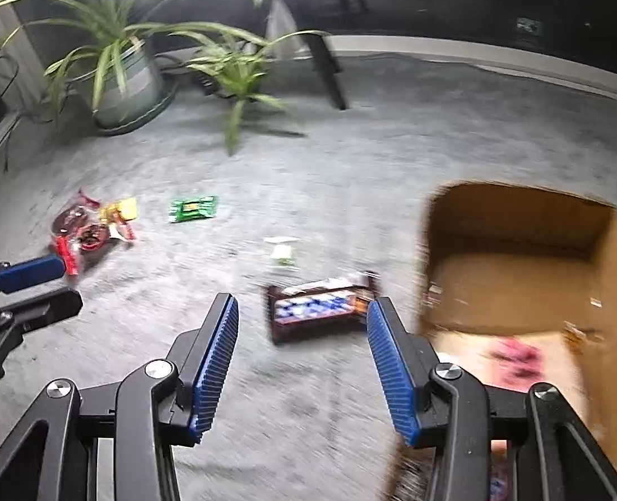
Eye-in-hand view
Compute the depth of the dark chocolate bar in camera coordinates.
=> The depth is 245mm.
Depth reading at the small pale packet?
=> Roughly 294mm from the viewpoint.
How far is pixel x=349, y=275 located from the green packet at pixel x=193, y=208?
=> ~175mm
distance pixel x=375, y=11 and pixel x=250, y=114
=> approx 250mm
